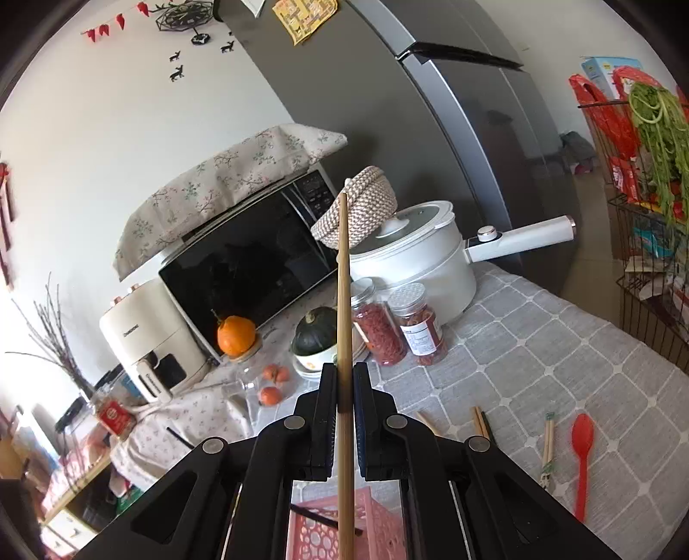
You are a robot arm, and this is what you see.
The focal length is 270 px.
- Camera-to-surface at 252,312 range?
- 565 mm
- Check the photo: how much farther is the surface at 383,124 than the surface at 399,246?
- 178 mm
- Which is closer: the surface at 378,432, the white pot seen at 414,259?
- The surface at 378,432
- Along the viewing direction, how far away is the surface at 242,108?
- 730 mm
